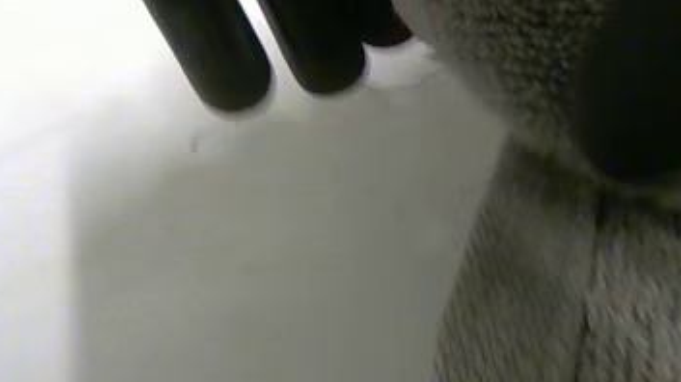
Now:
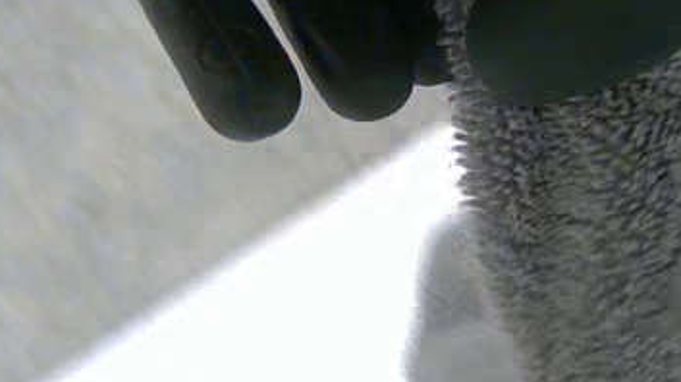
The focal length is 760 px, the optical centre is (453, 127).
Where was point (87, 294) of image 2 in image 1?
out of view
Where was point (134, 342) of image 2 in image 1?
out of view
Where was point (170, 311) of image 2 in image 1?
out of view
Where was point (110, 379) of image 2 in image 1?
out of view
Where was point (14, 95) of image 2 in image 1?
out of view
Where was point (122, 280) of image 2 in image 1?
out of view
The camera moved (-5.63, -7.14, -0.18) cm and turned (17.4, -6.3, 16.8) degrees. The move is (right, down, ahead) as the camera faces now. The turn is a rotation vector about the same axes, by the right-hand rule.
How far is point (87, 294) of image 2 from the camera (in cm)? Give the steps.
Match in image 1: out of view, so can't triangulate
Estimated depth ≈ 59.8 cm
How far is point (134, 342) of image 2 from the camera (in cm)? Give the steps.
Match in image 1: out of view, so can't triangulate
Estimated depth ≈ 57.1 cm
